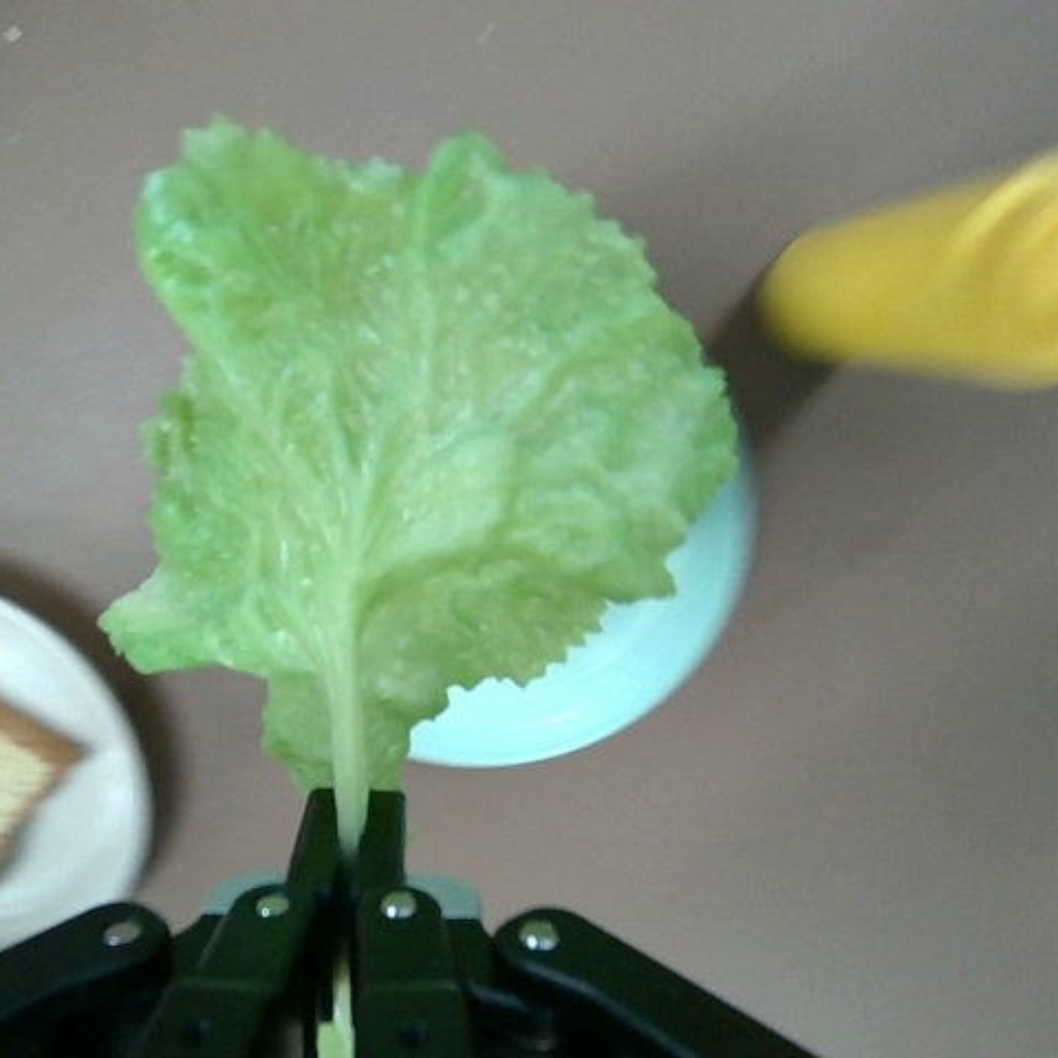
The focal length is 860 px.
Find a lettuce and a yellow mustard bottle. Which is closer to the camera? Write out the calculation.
Lettuce: at (413, 463), depth ~ 16.1 cm
Yellow mustard bottle: at (953, 289), depth ~ 19.3 cm
Comparison: 16.1 < 19.3
Answer: lettuce
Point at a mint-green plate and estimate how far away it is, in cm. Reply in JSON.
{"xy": [633, 664], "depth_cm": 34.7}
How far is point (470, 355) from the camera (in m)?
0.16
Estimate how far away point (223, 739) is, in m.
0.39
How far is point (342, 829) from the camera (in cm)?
14.5
